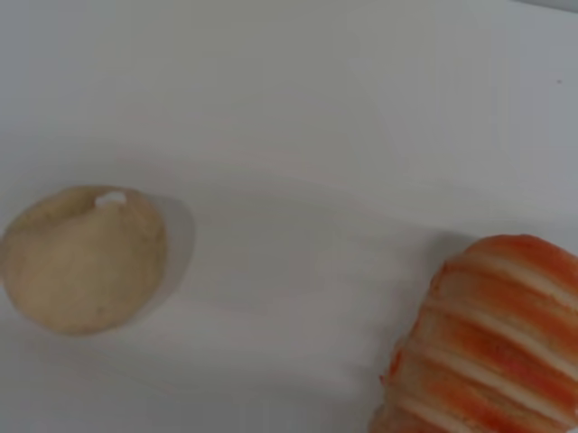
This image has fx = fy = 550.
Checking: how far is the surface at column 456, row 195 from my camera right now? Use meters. roughly 0.254 meters
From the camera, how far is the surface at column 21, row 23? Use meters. roughly 0.296 meters
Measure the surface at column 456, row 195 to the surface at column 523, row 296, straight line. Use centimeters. roughly 8.2 centimeters
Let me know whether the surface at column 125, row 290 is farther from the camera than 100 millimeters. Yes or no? yes
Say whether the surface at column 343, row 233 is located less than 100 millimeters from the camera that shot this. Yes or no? no
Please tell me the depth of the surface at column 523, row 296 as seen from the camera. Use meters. roughly 0.180 meters
